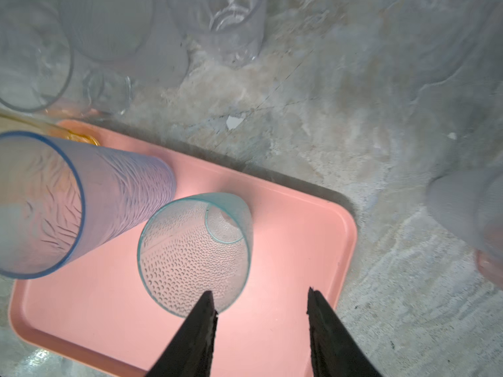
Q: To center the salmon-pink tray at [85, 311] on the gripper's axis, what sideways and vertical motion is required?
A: Left 218 mm, then down 180 mm.
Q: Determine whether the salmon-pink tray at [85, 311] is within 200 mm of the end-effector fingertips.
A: Nope.
